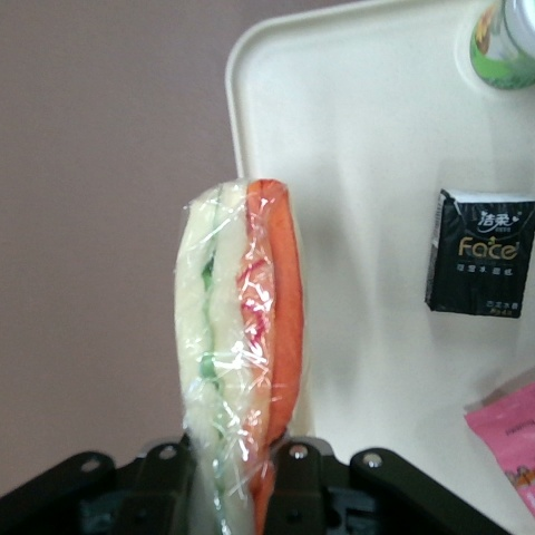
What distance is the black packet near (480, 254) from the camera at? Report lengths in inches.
9.8 in
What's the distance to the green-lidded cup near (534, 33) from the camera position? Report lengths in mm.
175 mm
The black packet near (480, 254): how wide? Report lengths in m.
0.054 m
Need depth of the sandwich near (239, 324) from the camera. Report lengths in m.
0.158 m
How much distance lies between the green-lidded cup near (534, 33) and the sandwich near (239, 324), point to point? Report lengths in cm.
16.9 cm
